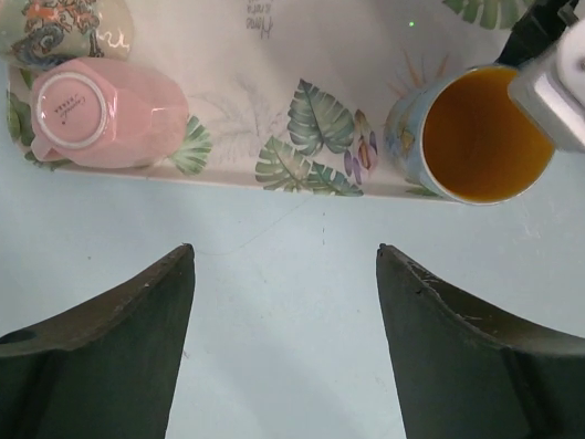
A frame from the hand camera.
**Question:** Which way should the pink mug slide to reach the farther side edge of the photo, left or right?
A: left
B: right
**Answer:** B

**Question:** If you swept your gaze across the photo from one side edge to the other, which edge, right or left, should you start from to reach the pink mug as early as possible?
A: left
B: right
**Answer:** A

